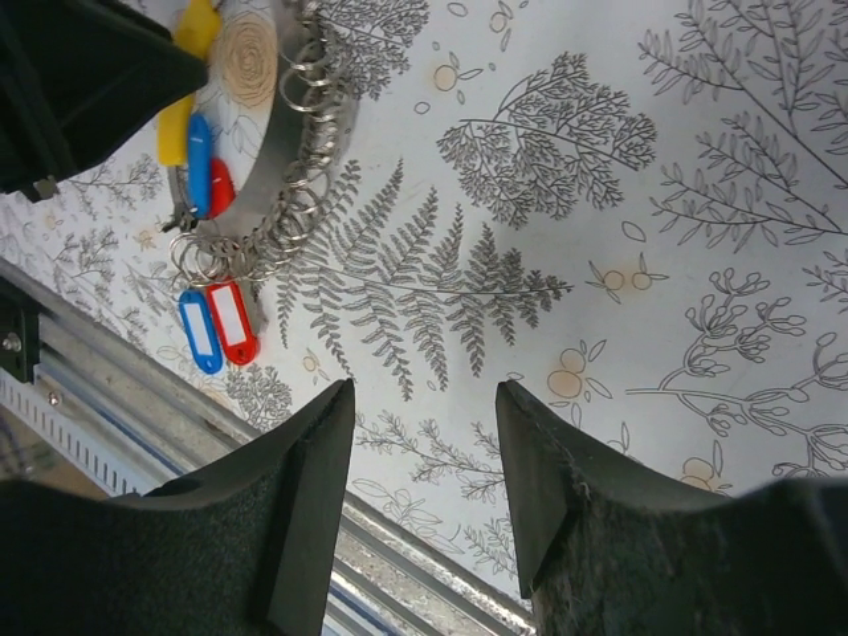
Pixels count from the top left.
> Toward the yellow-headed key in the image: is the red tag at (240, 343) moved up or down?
up
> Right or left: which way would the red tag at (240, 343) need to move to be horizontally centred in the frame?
right
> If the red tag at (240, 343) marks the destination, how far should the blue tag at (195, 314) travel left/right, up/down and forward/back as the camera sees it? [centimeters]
2.6 centimeters right / 1.5 centimeters down / 0.5 centimeters back
